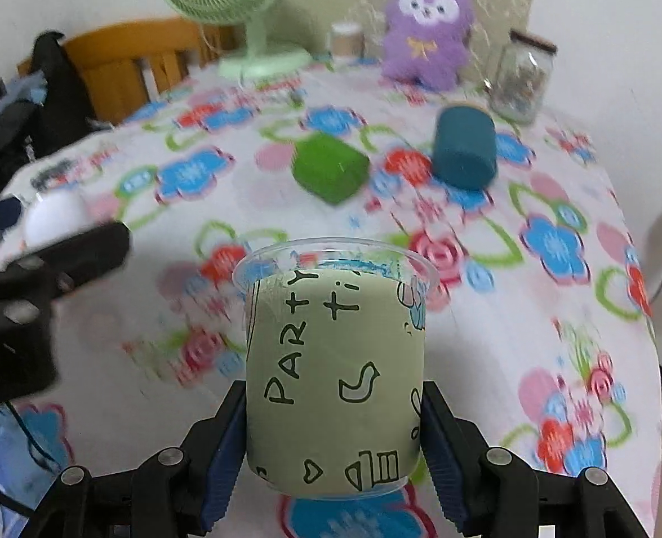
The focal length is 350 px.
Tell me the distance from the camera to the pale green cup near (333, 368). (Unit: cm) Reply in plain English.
The distance from the camera to the pale green cup near (333, 368) is 8.9 centimeters.

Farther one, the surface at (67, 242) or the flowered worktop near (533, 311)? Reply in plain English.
Comparing the surface at (67, 242) with the flowered worktop near (533, 311), the object at greater depth is the flowered worktop near (533, 311).

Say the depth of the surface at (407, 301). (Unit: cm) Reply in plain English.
Seen from the camera, the surface at (407, 301) lies at a depth of 10.1 centimeters.

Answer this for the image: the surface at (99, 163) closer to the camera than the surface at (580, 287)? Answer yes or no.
No.

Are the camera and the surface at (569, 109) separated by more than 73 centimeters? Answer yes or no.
No.

